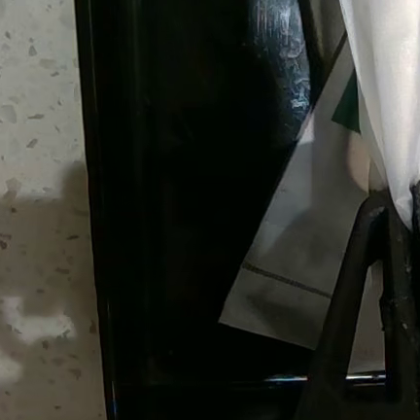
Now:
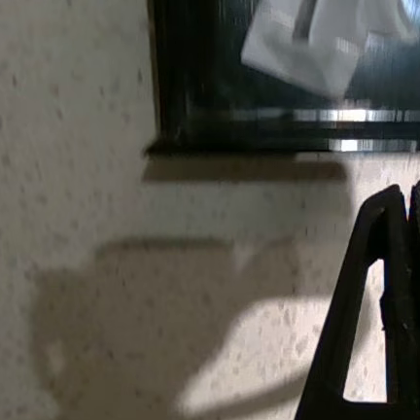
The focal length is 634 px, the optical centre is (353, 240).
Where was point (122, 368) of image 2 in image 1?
out of view
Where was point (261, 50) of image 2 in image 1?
[243, 312]
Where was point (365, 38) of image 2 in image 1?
hidden
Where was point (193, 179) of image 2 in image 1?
out of view
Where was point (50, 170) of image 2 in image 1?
out of view
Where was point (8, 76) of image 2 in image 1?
out of view
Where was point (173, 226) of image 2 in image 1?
out of view
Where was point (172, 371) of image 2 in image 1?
out of view
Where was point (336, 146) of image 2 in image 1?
out of view
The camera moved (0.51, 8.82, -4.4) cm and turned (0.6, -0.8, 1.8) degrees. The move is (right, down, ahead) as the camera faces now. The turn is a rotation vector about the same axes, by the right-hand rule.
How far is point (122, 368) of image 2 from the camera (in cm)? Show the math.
In image 1: out of view, so can't triangulate
Depth: about 25.4 cm
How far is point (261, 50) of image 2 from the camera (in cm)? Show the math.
In image 1: (243, 312)
Lens distortion: small
With the camera's turn undone = (243, 312) rotated by (-0.6, 0.8, -1.8) degrees = (254, 322)
Parallax in y = 322 - 50 = 272 px
Pixels from centre = 322 - 240 = 82 px
Depth = (focal length * move down - pixels from centre * move ahead) / parallax = (634 * 8.82 - 82 * (-4.4)) / 272 = (5591.88 - (-360.8)) / 272 = 5952.68 / 272 = 21.9 cm
